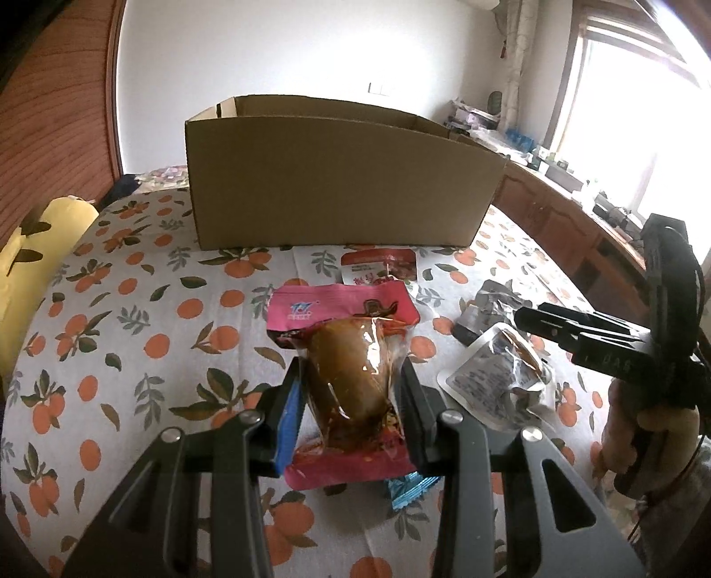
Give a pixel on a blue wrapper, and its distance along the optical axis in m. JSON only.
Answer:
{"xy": [409, 487], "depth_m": 0.107}

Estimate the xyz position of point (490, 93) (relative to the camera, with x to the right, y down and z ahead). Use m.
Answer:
(1.199, -1.754, 1.675)

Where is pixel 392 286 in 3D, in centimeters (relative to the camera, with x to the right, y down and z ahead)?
(2.2, -0.4, 15.3)

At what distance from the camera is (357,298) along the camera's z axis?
0.148 metres

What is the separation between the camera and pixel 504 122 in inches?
60.40

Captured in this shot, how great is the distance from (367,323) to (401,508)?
0.337 ft

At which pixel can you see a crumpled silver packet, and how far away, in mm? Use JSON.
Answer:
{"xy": [489, 307], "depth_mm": 212}

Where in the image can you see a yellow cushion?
(40, 249)

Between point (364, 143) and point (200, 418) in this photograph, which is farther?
point (364, 143)

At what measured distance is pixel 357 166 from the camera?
208 mm

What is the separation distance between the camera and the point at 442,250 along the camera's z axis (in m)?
0.300

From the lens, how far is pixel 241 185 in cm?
19.4

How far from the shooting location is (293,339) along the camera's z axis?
0.125 meters

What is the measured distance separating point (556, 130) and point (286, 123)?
80.70 inches

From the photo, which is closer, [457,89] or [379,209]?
[379,209]

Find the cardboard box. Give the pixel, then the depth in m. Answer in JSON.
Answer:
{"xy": [338, 178], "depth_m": 0.212}

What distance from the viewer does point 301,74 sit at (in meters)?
1.378

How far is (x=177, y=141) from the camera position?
4.670 ft

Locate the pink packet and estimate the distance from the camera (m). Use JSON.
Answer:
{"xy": [342, 356], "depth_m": 0.104}

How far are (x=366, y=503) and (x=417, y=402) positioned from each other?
0.077 m

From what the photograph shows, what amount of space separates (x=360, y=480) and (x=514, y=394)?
13.2 cm

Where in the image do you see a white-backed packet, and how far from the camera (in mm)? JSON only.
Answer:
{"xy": [498, 378], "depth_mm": 168}

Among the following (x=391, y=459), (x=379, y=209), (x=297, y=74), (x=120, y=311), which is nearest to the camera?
(x=391, y=459)
